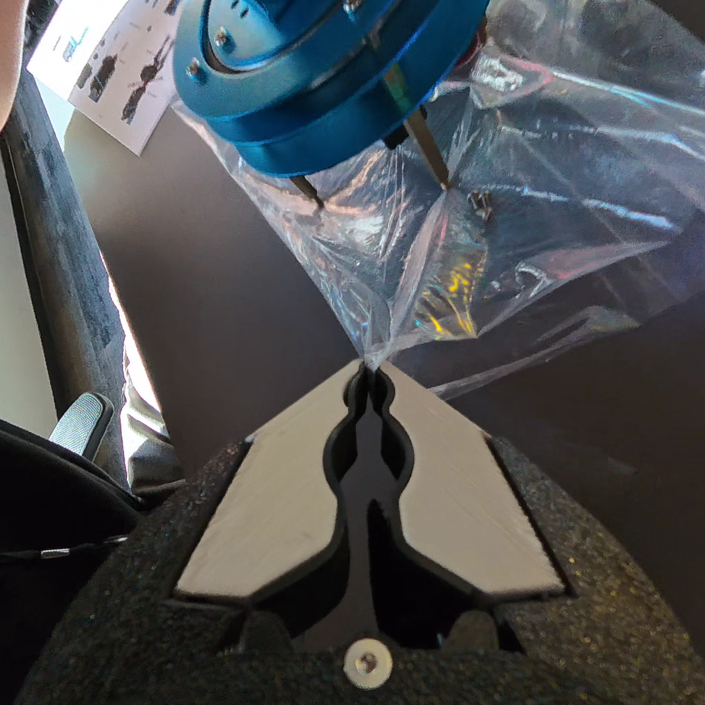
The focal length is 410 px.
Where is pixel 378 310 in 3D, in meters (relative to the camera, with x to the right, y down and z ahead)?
(0.012, -0.015, 0.177)

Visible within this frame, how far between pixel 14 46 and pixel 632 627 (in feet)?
1.786

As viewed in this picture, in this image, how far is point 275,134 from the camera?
143 millimetres

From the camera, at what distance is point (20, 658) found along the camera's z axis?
0.215m

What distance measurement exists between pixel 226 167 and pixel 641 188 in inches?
9.19

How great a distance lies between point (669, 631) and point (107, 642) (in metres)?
0.080

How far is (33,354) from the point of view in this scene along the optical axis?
2000 mm

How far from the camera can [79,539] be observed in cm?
27.9

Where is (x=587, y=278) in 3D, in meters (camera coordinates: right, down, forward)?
(0.078, -0.022, 0.134)

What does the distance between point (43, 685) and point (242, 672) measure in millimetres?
27

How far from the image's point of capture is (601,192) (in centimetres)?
14.1

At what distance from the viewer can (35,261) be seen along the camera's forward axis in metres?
2.548

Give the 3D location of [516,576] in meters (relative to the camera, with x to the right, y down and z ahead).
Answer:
(0.027, 0.037, 0.060)

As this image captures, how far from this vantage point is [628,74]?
150 mm

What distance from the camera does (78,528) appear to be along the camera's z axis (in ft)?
0.936

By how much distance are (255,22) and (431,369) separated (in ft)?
0.415

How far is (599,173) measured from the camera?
14.4cm
